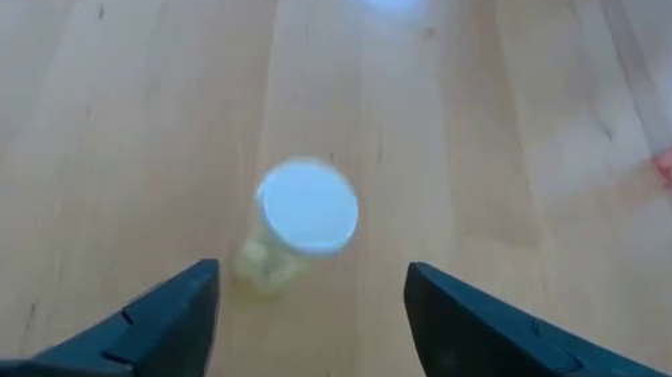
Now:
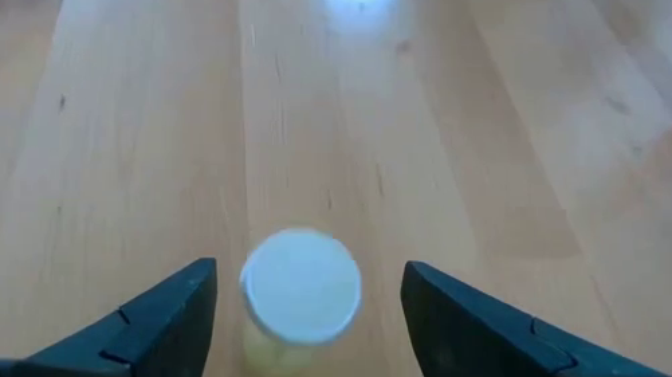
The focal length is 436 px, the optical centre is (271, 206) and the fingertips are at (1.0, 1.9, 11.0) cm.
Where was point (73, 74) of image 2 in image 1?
out of view
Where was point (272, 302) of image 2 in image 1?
[283, 215]
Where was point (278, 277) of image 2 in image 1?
[290, 196]
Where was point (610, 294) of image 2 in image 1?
[555, 286]
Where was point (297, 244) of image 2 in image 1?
[307, 174]
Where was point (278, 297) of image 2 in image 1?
[288, 211]
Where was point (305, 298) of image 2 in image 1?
[310, 217]
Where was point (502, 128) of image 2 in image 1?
[499, 128]
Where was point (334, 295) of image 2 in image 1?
[336, 217]
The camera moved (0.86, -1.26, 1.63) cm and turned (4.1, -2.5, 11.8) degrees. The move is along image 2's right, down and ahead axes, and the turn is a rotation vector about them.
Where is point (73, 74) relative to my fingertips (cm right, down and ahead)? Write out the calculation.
In image 1: out of view, so can't triangulate
Depth by eye ≈ 20.6 cm
Right of the camera ≈ -9.5 cm
Down from the camera ≈ -6.3 cm
Offset = (right, down, depth) - fingertips = (-9.5, -6.3, 20.6) - (1.0, 1.9, 11.0) = (-10.5, -8.2, 9.6) cm
Would closing now pinch that exact spot? no
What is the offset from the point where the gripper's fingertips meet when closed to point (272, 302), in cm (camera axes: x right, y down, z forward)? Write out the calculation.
In image 1: (283, 215)
Lens distortion: small
Without the rotation = (283, 215) rotated by (-4.1, 2.5, -11.8) degrees = (307, 242)
Disparity in y = 242 - 302 = -60 px
Pixels from centre = 242 - 206 = 36 px
Depth = (focal length * move down - pixels from centre * move ahead) / disparity = (436 * (-1.26) - 36 * 1.63) / (-60) = (-549.36 - 58.68) / (-60) = -608.04 / (-60) = 10.1 cm
Right of the camera = (x - centre x) * depth / focal length = (272 - 271) * 10.1 / 436 = 0.0 cm
Down from the camera = (y - centre y) * depth / focal length = (302 - 206) * 10.1 / 436 = 2.2 cm
Offset = (right, down, depth) - fingertips = (0.0, 2.2, 10.1) - (1.0, 1.9, 11.0) = (-1.0, 0.3, -0.9) cm
Would closing now pinch that exact spot? yes
